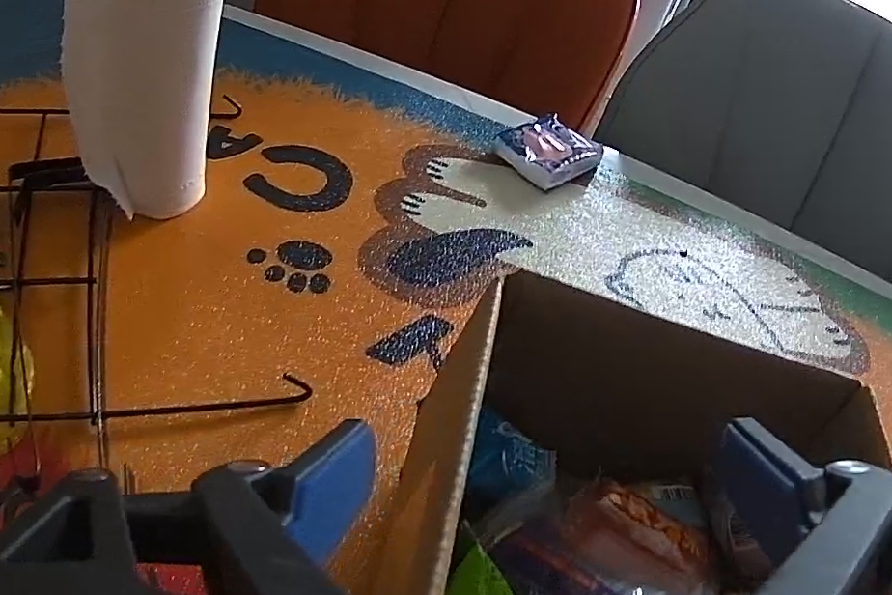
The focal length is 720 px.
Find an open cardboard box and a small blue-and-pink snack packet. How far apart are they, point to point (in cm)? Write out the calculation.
Open cardboard box: at (608, 376), depth ≈ 26.9 cm
Small blue-and-pink snack packet: at (548, 151), depth ≈ 49.6 cm
Gap across the image ≈ 12.2 cm
Depth gap = 49.6 - 26.9 = 22.7 cm
Distance = √(gap across the image² + depth gap²) = √(12.2² + 22.7²) = 25.8 cm
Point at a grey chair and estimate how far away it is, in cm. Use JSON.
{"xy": [830, 117], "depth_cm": 71.3}
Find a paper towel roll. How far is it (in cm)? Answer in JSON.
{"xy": [148, 67], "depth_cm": 28.1}
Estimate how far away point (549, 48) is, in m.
0.828
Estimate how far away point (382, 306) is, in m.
0.353
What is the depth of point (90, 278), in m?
0.288
